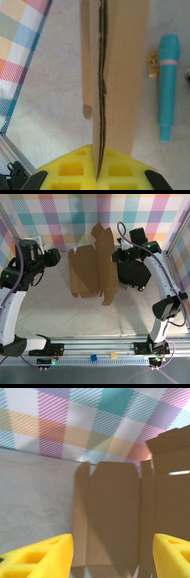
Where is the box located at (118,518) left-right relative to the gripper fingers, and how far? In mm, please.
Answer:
right: 14 mm
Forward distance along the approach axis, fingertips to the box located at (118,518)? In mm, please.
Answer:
204 mm
